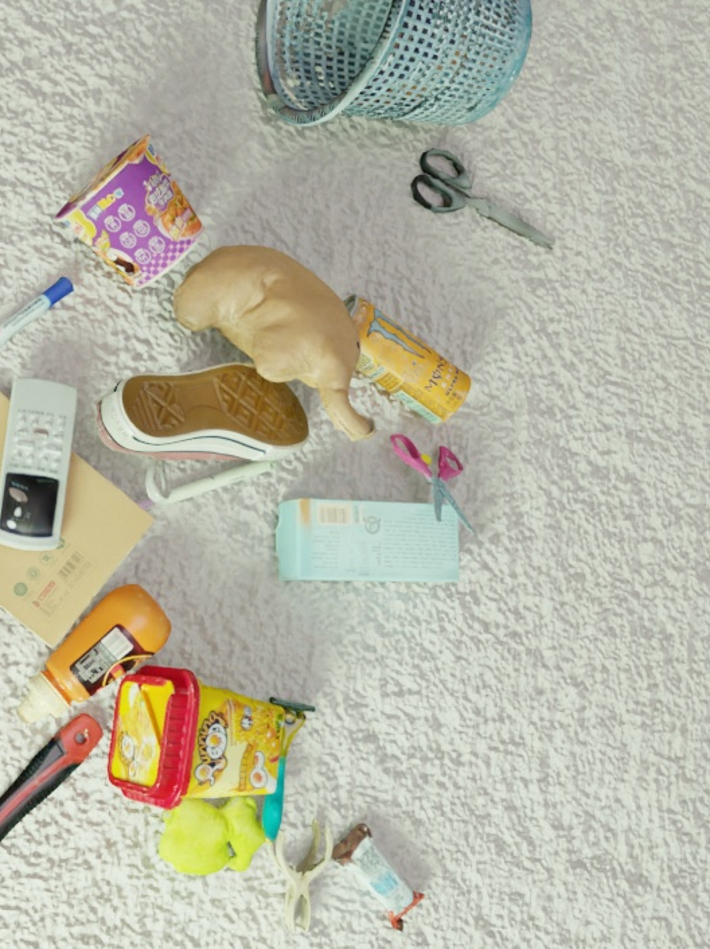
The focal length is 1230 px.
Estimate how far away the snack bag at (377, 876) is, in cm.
114.7
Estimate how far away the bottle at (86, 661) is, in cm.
106.4
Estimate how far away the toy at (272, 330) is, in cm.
110.7
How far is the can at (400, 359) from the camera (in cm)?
119.3
